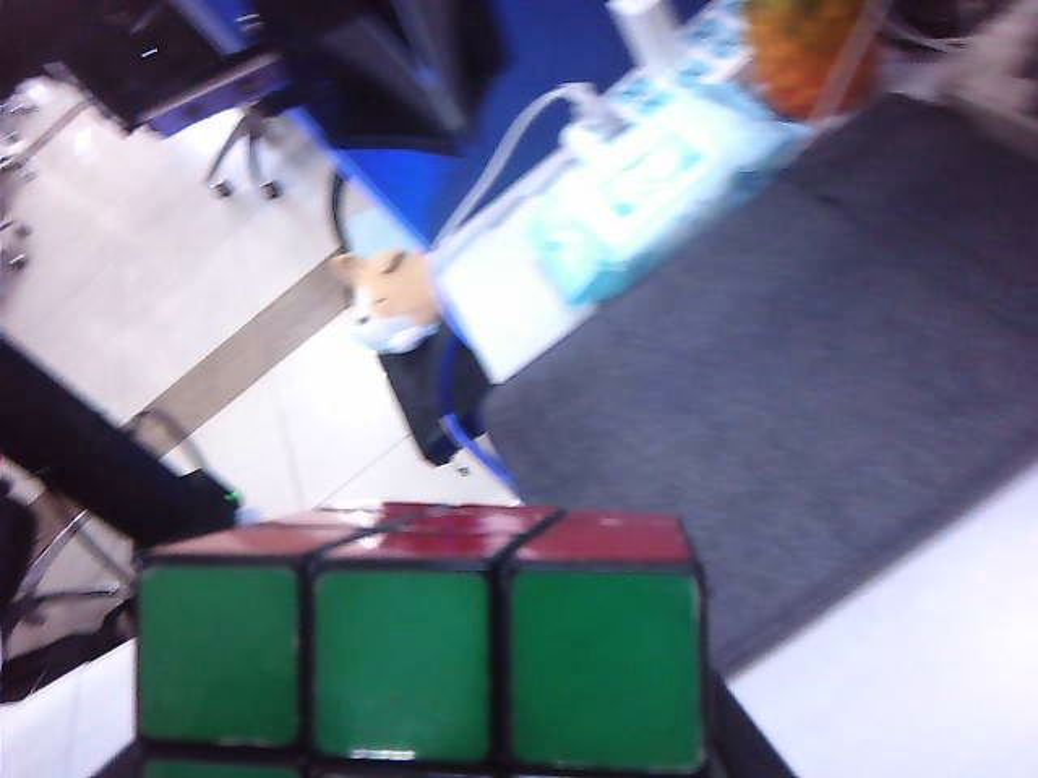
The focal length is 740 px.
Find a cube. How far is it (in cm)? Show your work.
Pixel: (604, 592)
Endpoints: (509, 645), (702, 641)
Span in the image = √((702 - 509)² + (645 - 641)²) = 193 px
Actual span ≈ 1.8 cm
Depth = focal length × actual span / span in the image = 740 × 1.8 / 193 = 6.9 cm
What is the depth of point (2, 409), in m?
0.411
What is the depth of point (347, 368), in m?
2.213
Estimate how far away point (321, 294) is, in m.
2.494
